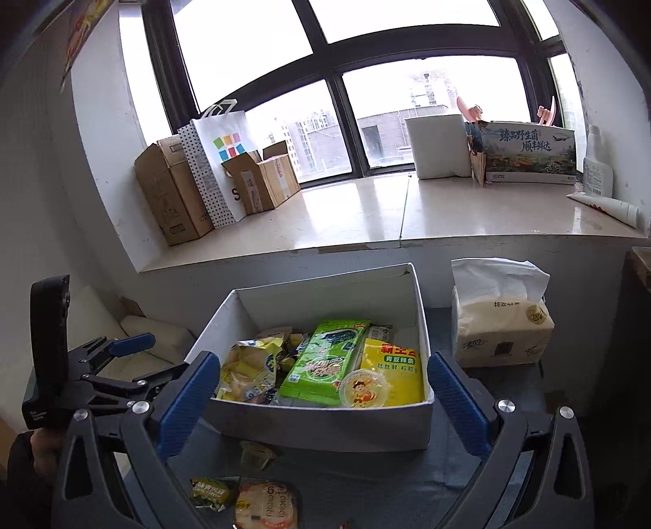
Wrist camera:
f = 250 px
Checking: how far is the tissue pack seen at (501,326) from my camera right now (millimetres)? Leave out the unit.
234

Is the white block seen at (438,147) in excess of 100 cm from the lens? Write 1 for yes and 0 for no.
0

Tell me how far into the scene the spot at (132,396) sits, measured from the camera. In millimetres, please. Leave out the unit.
124

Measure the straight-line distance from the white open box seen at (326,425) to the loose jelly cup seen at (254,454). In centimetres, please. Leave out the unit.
13

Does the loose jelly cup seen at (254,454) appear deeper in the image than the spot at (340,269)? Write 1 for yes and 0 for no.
0

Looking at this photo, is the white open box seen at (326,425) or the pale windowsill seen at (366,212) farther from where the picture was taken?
pale windowsill

